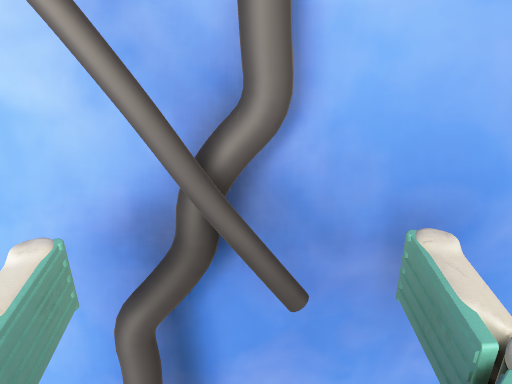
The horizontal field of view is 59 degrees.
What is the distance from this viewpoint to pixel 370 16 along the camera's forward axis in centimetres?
12.9

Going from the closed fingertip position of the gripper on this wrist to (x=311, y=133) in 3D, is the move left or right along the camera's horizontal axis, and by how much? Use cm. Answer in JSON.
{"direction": "right", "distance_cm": 2.3}

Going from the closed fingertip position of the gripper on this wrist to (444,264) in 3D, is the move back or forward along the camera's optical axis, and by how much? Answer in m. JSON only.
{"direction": "back", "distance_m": 0.021}

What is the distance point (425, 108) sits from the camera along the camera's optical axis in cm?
14.1

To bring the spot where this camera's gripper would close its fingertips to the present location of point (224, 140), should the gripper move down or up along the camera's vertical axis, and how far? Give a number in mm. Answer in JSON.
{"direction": "up", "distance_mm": 36}

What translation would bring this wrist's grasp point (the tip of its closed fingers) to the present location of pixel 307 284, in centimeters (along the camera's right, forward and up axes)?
(2.5, 3.8, -1.3)

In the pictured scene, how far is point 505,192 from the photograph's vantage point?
15.5 centimetres

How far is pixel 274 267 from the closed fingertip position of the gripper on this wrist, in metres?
0.01

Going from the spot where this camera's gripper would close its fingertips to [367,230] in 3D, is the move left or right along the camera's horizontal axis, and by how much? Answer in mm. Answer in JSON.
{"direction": "right", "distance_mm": 45}

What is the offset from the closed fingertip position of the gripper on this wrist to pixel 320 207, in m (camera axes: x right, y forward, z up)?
(0.028, 0.023, 0.017)

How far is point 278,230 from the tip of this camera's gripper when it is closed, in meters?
0.03

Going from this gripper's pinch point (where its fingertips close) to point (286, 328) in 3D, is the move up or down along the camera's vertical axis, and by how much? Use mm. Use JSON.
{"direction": "down", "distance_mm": 33}

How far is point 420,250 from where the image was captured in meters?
0.12

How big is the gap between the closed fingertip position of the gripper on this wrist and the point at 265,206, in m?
0.03

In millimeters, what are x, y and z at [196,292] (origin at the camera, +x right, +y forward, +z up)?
(-23, 174, -38)

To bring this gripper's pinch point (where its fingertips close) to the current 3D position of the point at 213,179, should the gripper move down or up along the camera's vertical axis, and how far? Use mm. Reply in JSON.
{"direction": "up", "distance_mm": 26}

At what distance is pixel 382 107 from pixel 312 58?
2.7 cm

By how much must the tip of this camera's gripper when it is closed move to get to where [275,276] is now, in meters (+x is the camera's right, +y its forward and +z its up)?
(0.011, 0.000, -0.003)

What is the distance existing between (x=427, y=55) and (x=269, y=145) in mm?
54

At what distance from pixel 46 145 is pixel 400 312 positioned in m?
0.14
